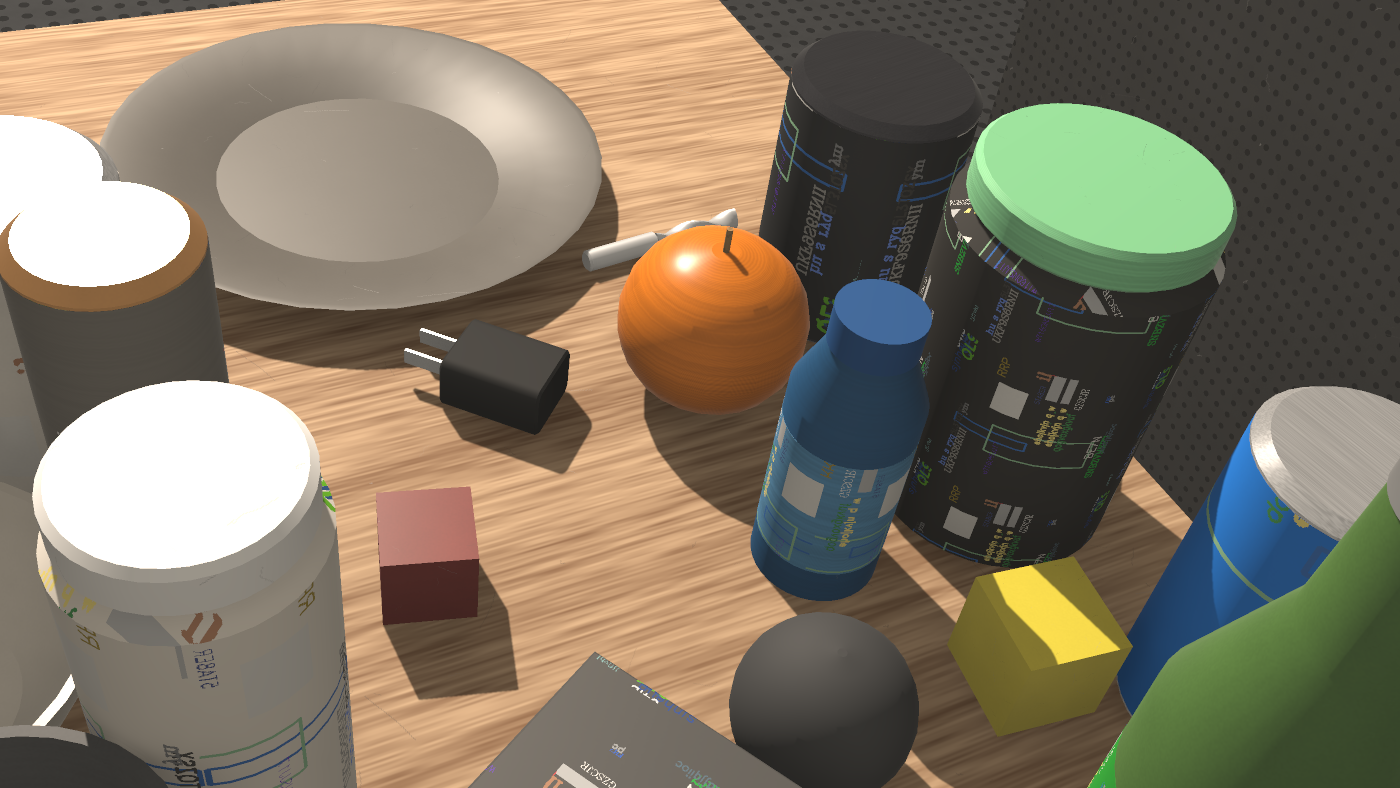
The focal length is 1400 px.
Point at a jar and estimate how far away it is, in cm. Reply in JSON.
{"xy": [1056, 324], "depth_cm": 42.2}
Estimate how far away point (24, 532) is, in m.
0.43
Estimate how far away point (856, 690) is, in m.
0.39
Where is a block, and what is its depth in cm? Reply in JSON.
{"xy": [427, 555], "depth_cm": 43.8}
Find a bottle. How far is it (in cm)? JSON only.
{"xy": [844, 444], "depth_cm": 43.0}
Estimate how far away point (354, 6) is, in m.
0.72
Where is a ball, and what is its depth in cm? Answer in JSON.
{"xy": [825, 702], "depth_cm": 39.2}
